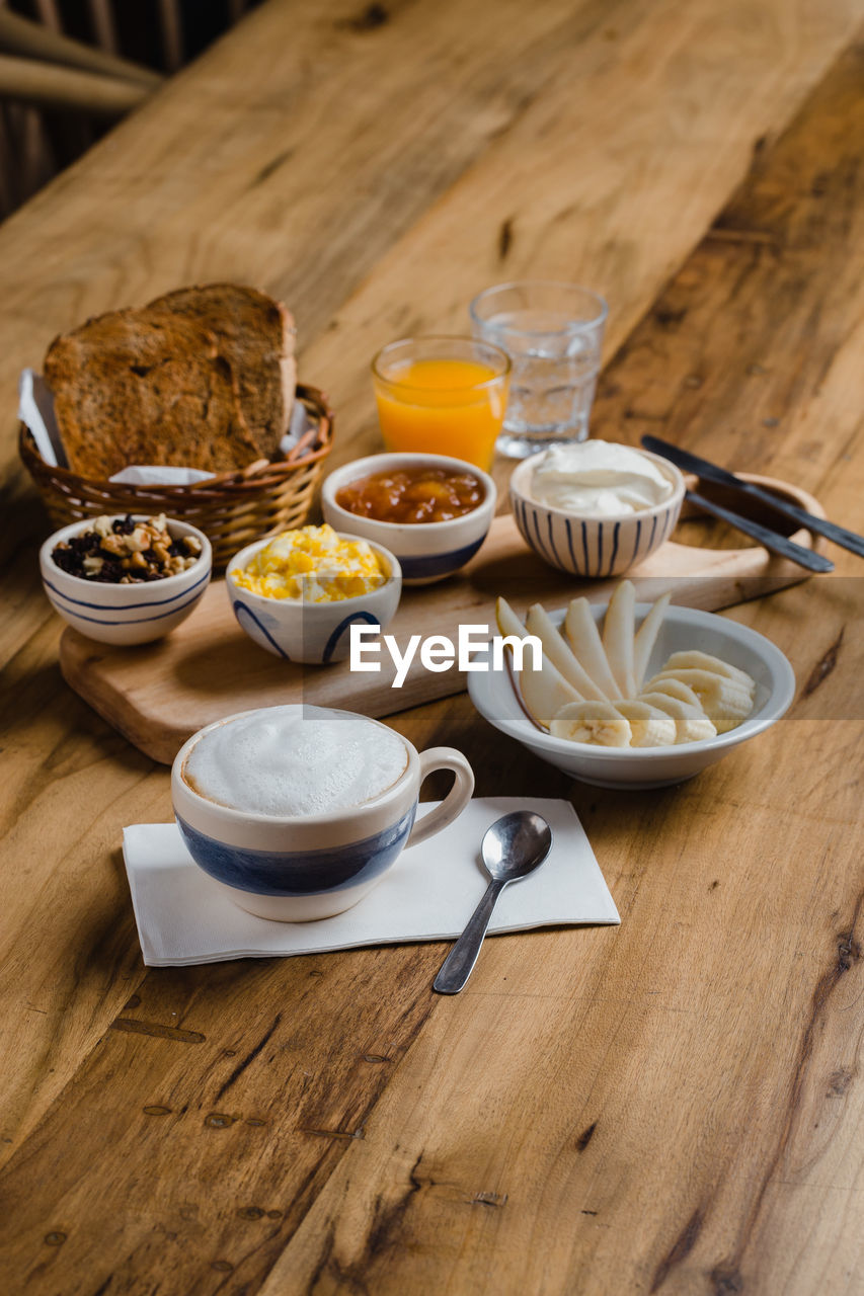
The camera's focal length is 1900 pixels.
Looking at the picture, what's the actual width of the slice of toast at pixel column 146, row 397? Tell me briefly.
122 millimeters or so.

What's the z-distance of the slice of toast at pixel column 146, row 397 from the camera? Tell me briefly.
Close to 1064 millimeters.

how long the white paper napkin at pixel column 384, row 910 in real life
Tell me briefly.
Around 198 millimeters long.

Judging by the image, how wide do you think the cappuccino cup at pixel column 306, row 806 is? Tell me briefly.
120 millimeters wide.

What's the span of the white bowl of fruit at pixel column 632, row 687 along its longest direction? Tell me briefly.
Around 147 millimeters, longest side.

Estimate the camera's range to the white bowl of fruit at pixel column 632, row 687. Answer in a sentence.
The white bowl of fruit at pixel column 632, row 687 sits about 865 millimeters away.

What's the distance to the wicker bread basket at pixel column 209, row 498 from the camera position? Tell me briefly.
Close to 976 millimeters.

